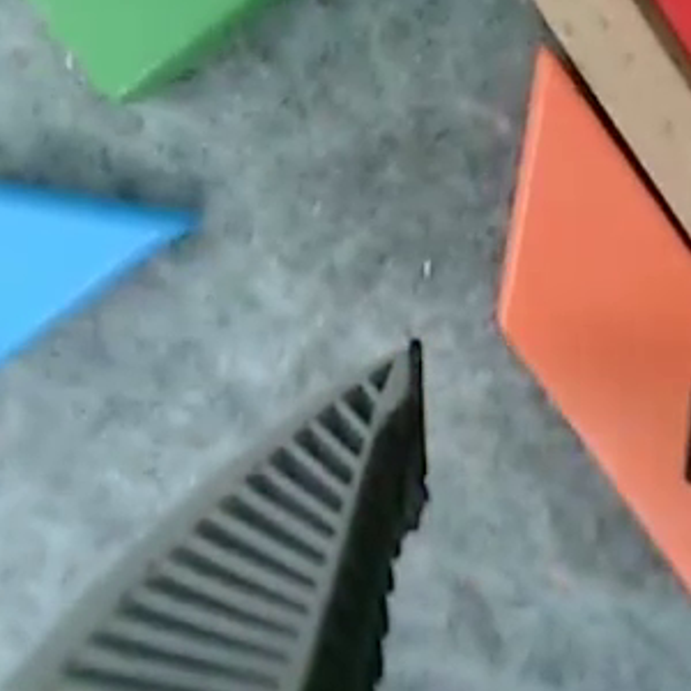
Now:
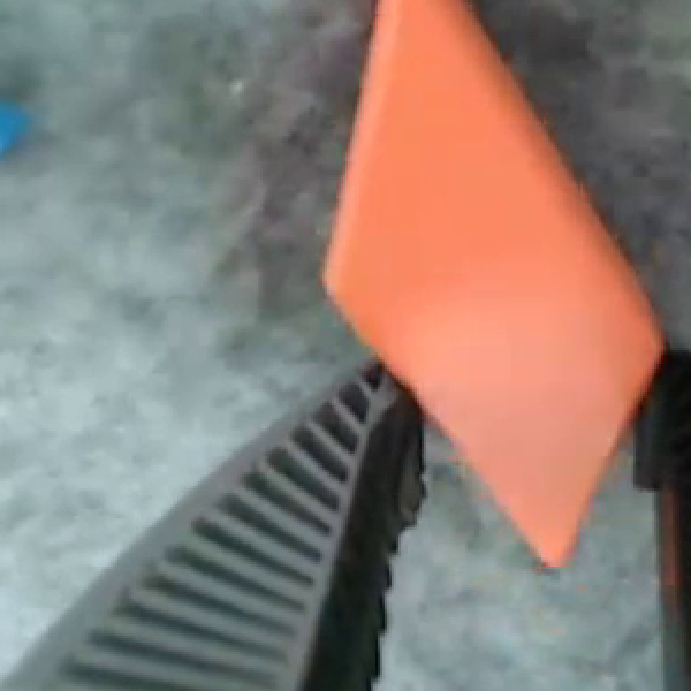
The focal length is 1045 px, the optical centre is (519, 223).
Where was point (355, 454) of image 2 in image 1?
on the gripper
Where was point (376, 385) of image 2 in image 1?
on the gripper
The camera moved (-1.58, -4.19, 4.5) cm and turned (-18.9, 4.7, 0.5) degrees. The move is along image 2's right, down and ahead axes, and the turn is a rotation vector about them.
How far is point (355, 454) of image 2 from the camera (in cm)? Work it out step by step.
In image 1: it moves with the camera, so can't triangulate
Depth by eye: about 10.3 cm
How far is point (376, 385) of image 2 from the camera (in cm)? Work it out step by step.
In image 1: it moves with the camera, so can't triangulate
Depth by eye: about 11.9 cm
